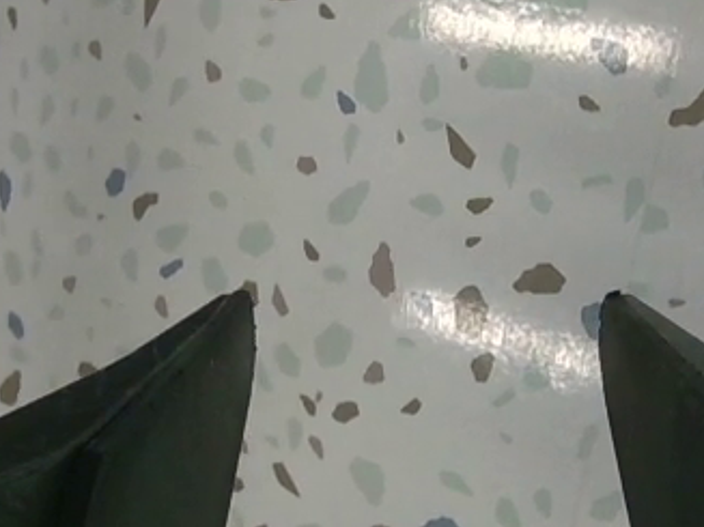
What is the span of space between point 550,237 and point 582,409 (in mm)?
61

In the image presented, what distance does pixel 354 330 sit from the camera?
34.6 cm

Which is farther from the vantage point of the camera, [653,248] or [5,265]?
[5,265]

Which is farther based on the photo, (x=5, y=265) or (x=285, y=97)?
(x=5, y=265)

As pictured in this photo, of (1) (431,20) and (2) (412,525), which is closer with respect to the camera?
(1) (431,20)

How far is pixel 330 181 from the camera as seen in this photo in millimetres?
344

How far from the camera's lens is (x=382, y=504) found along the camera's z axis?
1.141 feet

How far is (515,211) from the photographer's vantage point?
299mm

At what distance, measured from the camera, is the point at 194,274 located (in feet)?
1.295

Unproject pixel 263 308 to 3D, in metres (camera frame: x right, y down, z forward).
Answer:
(-0.037, 0.019, 0.373)

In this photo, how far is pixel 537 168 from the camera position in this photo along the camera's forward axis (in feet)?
0.960

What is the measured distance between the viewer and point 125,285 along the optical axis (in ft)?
1.385

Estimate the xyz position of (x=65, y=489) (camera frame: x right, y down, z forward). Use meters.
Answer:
(-0.025, 0.020, 0.078)

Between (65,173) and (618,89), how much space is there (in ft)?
0.940

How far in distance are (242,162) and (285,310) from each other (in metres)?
0.067

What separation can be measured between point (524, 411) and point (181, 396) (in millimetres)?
217

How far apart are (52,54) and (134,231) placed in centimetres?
10.4

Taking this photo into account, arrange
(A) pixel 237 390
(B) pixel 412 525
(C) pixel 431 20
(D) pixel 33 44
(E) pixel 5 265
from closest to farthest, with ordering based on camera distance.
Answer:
(A) pixel 237 390, (C) pixel 431 20, (B) pixel 412 525, (D) pixel 33 44, (E) pixel 5 265

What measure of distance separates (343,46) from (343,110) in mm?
25

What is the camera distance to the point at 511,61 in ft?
0.962

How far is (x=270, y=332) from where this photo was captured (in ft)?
1.221

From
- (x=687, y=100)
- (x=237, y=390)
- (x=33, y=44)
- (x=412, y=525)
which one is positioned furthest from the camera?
(x=33, y=44)

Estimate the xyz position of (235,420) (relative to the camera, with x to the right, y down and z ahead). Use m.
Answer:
(-0.018, 0.025, 0.139)
